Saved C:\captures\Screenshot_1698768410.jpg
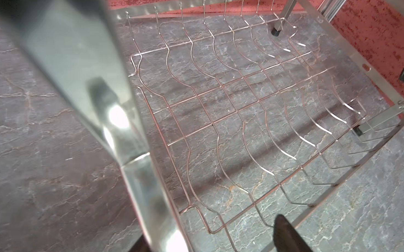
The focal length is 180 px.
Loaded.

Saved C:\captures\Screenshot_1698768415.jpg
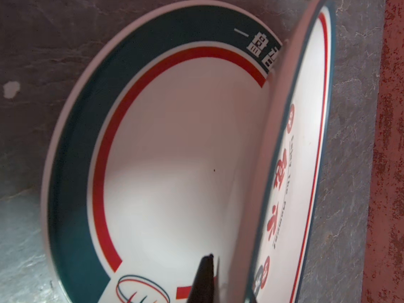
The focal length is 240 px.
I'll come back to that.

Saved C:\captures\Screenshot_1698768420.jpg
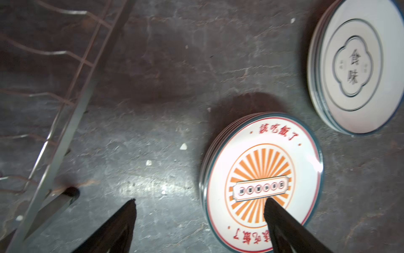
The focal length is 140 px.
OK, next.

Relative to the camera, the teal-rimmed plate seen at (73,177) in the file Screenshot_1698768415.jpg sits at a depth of 4.6 in.
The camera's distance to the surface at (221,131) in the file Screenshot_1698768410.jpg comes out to 10.0 in.
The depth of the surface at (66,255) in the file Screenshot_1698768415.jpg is 4.7 in.
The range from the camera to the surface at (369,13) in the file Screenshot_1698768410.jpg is 14.9 in.
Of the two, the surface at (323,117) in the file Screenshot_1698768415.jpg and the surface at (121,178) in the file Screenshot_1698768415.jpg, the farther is the surface at (323,117) in the file Screenshot_1698768415.jpg.
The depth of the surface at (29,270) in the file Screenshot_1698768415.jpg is 4.9 in.
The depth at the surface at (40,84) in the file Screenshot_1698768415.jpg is 4.5 in.
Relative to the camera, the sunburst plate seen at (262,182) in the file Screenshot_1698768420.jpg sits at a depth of 7.7 in.
